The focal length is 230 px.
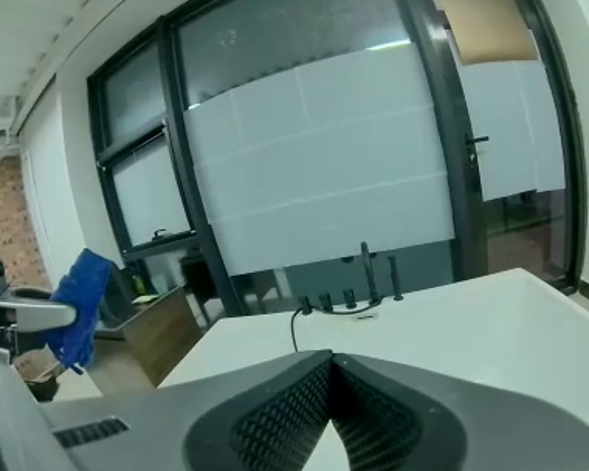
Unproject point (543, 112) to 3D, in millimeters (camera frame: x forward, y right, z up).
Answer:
(610, 1070, 577)

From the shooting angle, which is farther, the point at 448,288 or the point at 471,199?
the point at 471,199

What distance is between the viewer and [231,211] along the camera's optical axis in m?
1.263

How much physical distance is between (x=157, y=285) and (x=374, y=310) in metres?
1.696

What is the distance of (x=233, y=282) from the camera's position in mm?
1379

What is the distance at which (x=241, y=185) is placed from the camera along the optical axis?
3.952 feet

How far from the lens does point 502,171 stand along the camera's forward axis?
0.749 meters

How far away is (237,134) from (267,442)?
125.5cm

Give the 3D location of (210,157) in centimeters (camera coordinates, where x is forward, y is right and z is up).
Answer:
(123.1, -46.1, 41.6)

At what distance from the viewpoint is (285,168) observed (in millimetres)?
1098

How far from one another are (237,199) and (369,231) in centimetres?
69.2

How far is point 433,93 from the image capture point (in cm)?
78.3

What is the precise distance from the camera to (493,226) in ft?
2.773

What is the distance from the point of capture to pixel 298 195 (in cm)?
110.9

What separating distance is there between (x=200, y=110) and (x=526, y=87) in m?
1.602

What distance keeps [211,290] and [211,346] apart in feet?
2.258

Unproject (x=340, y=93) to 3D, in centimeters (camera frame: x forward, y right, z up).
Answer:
(93.2, 18.1, 63.0)

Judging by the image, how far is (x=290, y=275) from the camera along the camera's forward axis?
1231 millimetres

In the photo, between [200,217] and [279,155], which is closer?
[279,155]

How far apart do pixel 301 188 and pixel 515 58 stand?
3.859ft

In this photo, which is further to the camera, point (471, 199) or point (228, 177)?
point (228, 177)
